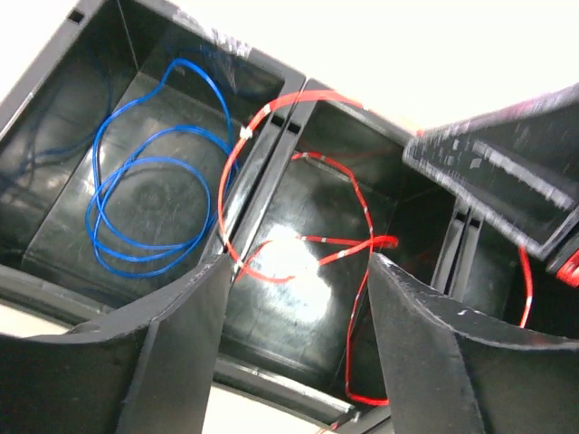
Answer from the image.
Is it the surface at x=515, y=80 or the surface at x=287, y=77 that's closer to the camera?
Answer:
The surface at x=287, y=77.
Find the distance between the surface at x=91, y=183 and the camera. In centimeters, please.
Answer:
23.2 centimetres.
Compare the depth of the surface at x=162, y=65 and the surface at x=427, y=13. Which is farther?
Answer:
The surface at x=427, y=13.
Given 30 centimetres, is the surface at x=469, y=175 nearer the camera than that? Answer yes or no.
Answer:
Yes.
Give me the range from the camera to the surface at x=72, y=143. In centimeters, please.
Answer:
21.4 centimetres.
How far are the surface at x=287, y=77 and the surface at x=91, y=183 from each other in centimeters?
Answer:
14.6 centimetres.
